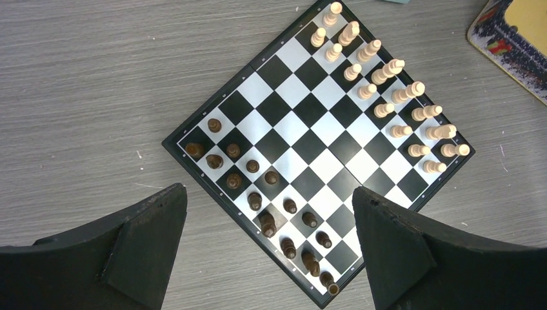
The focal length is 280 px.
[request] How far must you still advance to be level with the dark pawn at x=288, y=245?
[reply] about 4 cm
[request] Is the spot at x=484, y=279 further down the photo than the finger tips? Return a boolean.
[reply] true
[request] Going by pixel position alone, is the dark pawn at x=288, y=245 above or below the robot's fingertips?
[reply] below
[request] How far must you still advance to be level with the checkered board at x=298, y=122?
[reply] about 17 cm
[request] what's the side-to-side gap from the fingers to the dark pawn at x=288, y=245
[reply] right 2 cm
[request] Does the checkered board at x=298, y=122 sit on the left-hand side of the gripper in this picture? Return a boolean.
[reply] false
